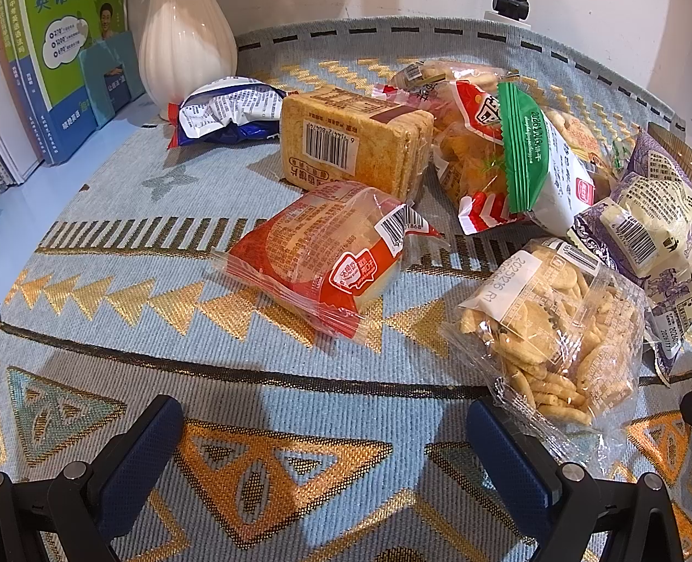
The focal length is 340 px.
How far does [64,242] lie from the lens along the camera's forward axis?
0.161m

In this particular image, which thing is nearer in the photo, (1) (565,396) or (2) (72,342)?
(1) (565,396)

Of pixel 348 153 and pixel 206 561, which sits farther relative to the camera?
pixel 348 153

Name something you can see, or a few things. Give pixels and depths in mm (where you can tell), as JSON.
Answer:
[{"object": "snack packets", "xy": [476, 175], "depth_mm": 148}, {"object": "vase", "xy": [186, 23]}, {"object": "patterned cloth", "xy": [271, 462], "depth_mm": 100}]

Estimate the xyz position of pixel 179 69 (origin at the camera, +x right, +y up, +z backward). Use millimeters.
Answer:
(-134, 180, -215)

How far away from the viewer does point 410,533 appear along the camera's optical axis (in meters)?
0.086

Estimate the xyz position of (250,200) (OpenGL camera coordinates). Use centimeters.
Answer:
(-5.4, 4.7, -18.6)

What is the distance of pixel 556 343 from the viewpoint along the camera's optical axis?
0.099 metres

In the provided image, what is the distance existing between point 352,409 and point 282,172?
15.4 centimetres

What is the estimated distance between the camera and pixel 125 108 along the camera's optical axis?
1.032 ft

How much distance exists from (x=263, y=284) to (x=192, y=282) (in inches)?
1.77

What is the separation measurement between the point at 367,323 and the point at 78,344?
13.6cm

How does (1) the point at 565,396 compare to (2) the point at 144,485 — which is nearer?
(2) the point at 144,485

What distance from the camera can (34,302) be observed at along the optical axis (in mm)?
131

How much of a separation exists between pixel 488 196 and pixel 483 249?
0.124 ft

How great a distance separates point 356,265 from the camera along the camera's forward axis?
11.9 cm

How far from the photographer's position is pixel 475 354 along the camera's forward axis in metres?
0.118

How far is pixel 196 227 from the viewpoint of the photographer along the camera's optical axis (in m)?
0.170
